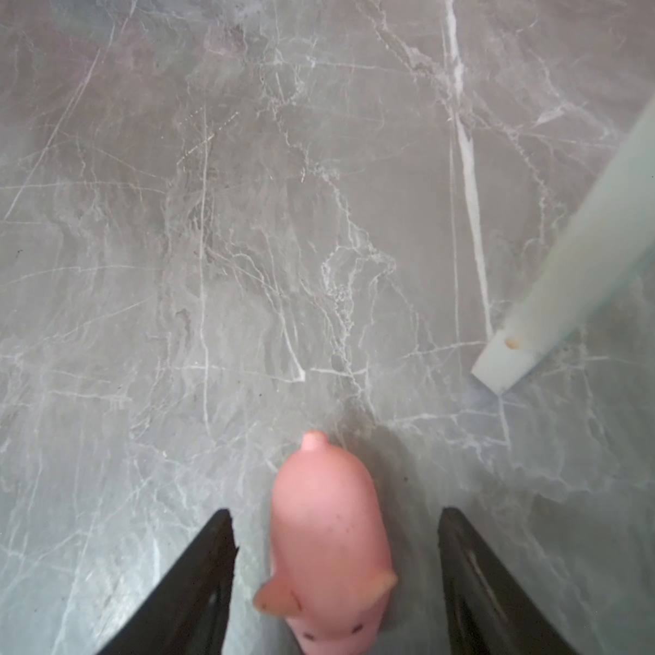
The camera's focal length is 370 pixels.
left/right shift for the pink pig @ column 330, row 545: Left: 0.2 centimeters
